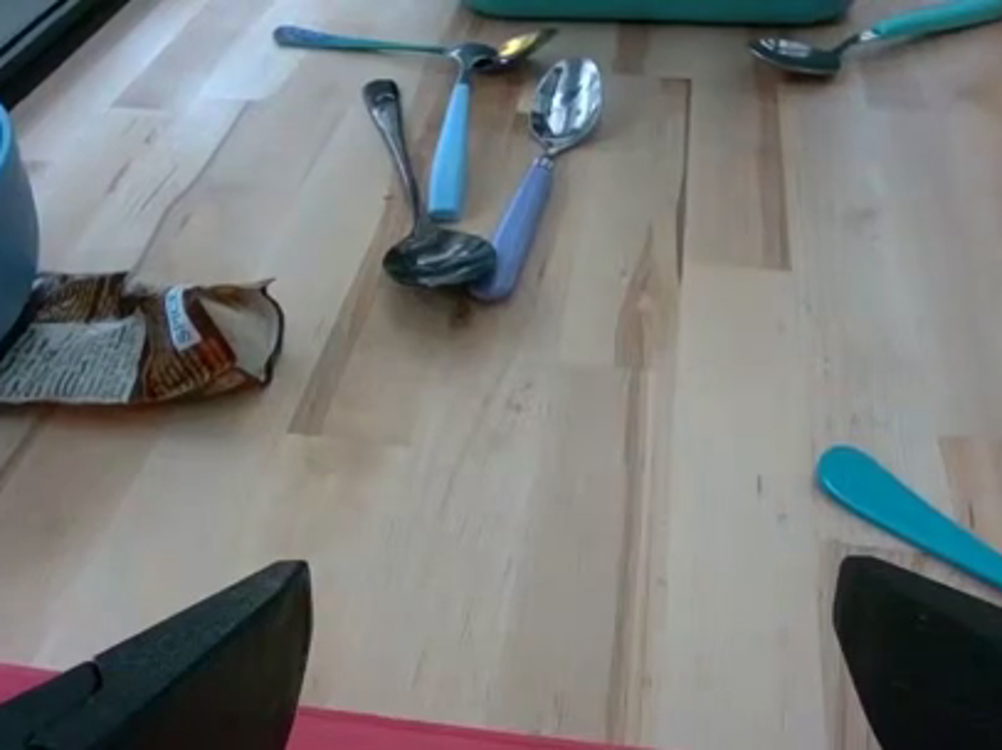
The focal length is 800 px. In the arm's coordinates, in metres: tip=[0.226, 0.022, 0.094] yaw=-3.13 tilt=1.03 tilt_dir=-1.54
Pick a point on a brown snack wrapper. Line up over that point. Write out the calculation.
Brown snack wrapper: pixel (129, 339)
Spot straight below the gripper: (569, 748)
Gap right in the picture ≈ -0.153 m
Gap up in the picture ≈ 0.164 m
Picture right, in the arm's axes = (cos(yaw), sin(yaw)) = (cos(-3.13), sin(-3.13)) = (-1.000, -0.012)
Picture up, in the arm's axes = (-sin(yaw), cos(yaw)) = (0.012, -1.000)
Move = gap right × picture right + gap up × picture up = -0.153 × (-1.000, -0.012) + 0.164 × (0.012, -1.000) = (0.155, -0.162) m
Target = tip + move = (0.226, 0.022) + (0.155, -0.162) = (0.381, -0.140) m
Distance to move = √(0.155² + (-0.162)²) = 0.224 m
Lined up already (within 0.02 m)? 0.224 ≥ 0.02, so no
